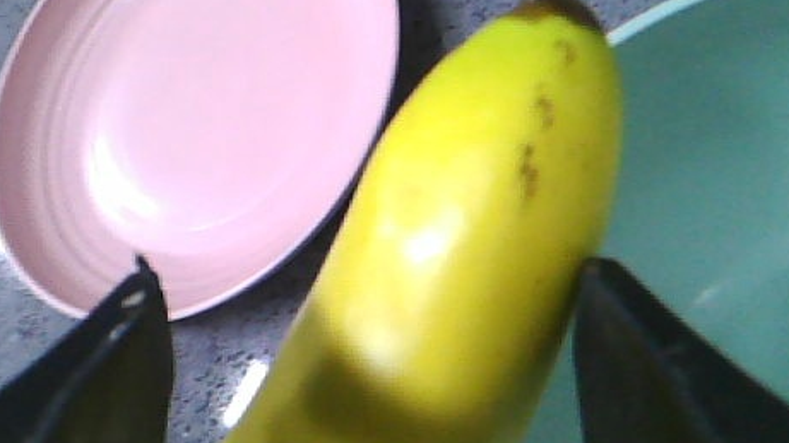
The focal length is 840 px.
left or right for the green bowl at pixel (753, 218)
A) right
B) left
A) right
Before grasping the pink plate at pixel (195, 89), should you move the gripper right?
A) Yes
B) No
B) No
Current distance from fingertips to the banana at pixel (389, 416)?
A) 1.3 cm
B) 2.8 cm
A) 1.3 cm
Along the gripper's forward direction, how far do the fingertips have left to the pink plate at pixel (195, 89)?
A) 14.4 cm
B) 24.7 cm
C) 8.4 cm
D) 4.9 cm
B) 24.7 cm
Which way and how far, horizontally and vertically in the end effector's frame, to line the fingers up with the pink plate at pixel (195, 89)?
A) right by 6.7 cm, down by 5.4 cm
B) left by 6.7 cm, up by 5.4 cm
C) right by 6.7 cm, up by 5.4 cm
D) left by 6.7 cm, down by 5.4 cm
D) left by 6.7 cm, down by 5.4 cm
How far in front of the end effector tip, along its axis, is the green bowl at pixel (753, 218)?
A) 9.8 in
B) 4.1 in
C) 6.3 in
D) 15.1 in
B) 4.1 in
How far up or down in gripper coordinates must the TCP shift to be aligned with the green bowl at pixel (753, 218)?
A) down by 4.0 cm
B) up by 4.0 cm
A) down by 4.0 cm
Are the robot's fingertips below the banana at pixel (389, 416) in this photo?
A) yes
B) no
B) no
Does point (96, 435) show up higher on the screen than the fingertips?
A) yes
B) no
B) no
